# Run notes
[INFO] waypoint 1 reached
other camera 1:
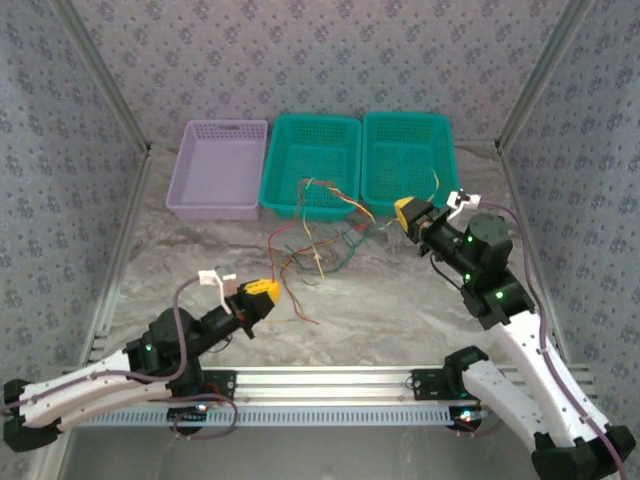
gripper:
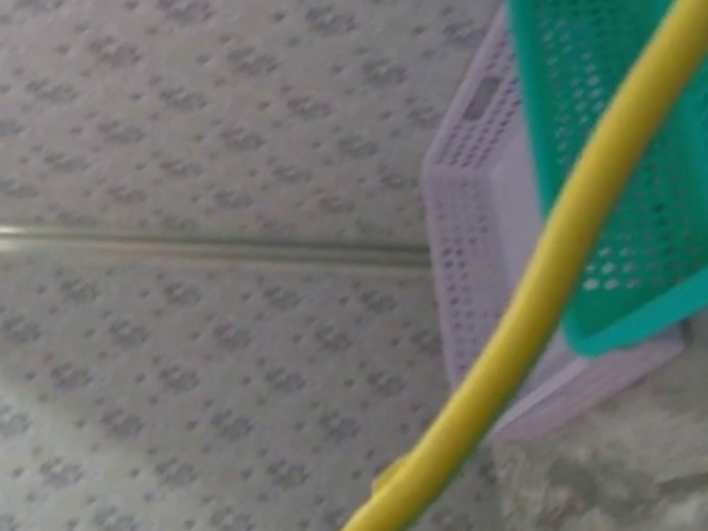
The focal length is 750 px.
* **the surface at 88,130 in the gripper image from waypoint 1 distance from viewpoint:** 0.78 m.
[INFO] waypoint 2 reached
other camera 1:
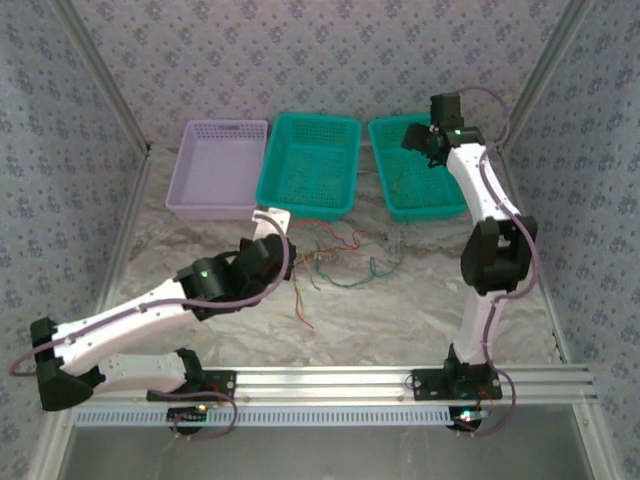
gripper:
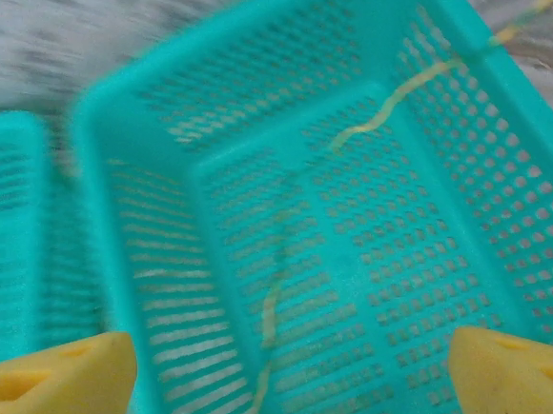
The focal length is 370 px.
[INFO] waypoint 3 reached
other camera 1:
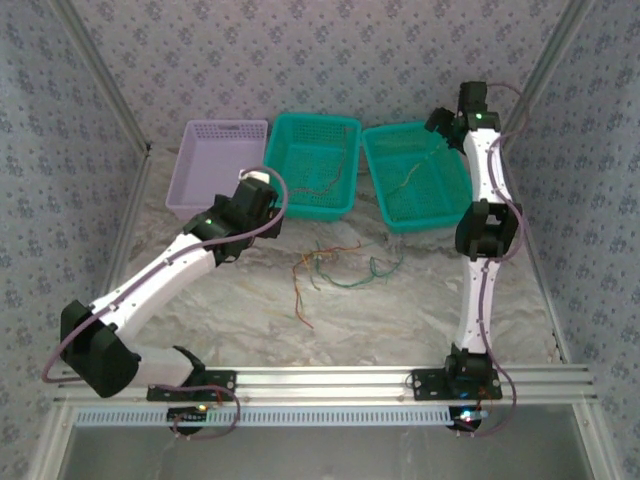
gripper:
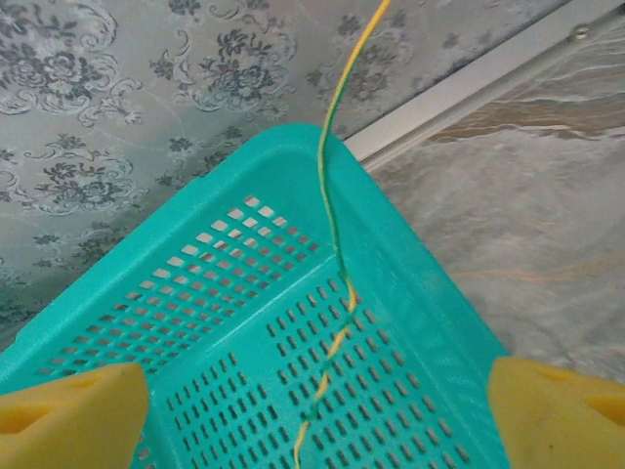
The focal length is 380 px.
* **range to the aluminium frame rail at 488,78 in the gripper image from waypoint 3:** 0.25 m.
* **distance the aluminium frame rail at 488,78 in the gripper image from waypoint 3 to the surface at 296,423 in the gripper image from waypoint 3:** 0.26 m.
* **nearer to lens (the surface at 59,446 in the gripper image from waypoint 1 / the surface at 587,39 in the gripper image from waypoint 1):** The surface at 587,39 in the gripper image from waypoint 1.
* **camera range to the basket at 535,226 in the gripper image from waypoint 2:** 0.21 m.
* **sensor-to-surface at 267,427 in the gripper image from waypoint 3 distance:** 0.25 m.
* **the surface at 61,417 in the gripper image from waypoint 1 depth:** 0.83 m.
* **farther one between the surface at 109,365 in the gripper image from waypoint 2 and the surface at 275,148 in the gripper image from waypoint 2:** The surface at 275,148 in the gripper image from waypoint 2.
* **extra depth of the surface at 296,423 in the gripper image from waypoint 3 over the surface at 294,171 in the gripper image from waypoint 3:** 0.07 m.
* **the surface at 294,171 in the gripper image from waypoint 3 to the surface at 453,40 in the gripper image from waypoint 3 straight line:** 0.15 m.
